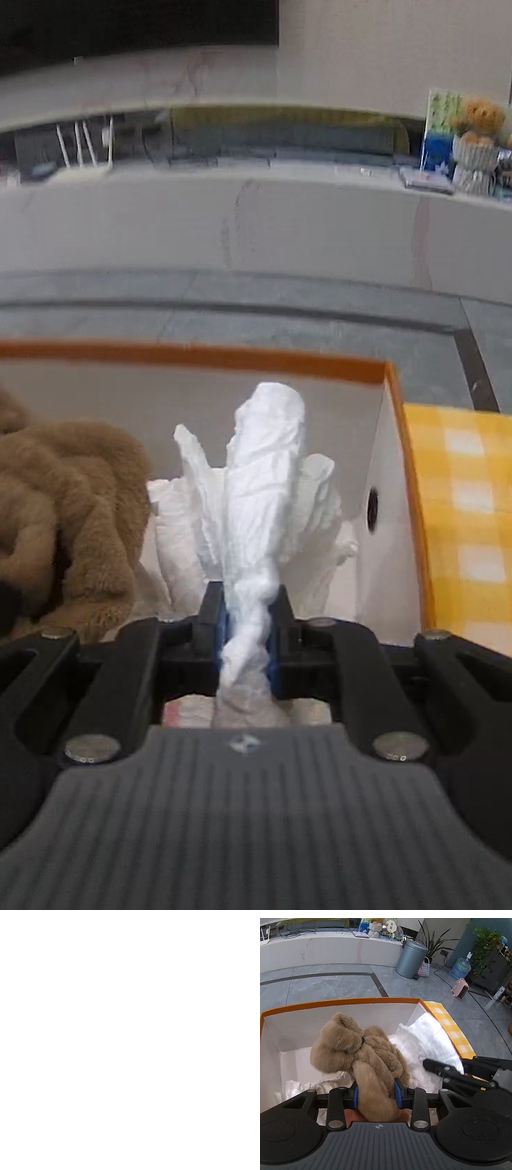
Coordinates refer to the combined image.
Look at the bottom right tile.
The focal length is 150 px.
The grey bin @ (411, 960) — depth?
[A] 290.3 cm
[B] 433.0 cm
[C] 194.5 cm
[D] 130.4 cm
[D]
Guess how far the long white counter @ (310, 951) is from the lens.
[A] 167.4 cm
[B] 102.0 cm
[B]
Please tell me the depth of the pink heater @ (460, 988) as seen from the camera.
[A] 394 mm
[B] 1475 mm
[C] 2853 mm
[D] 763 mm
[B]
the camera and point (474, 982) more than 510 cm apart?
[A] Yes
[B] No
[B]
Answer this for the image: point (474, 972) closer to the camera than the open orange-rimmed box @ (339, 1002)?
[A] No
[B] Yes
[A]
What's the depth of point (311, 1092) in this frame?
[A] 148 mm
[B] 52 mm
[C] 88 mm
[C]
